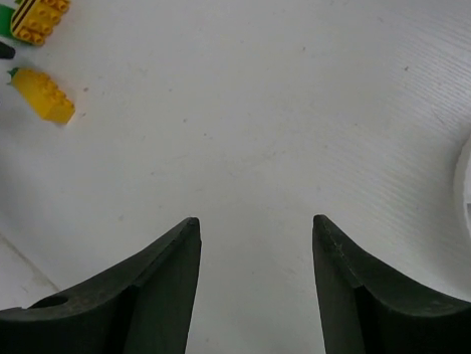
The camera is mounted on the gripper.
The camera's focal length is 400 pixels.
* **lateral correction for the yellow brick at pixel 41,93:** Left
* **the yellow brick at pixel 41,93 offset from the fingertips along pointing direction:** 24.4 cm
